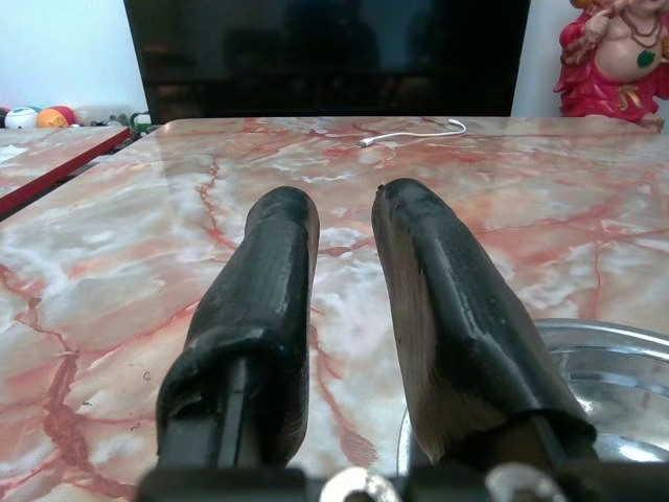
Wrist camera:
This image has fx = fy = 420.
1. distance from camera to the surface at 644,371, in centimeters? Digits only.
19
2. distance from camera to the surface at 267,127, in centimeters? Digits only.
83
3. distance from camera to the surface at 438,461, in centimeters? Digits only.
8
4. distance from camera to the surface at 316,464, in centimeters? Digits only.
20
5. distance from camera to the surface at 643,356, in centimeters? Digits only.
19
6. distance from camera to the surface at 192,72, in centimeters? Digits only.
112
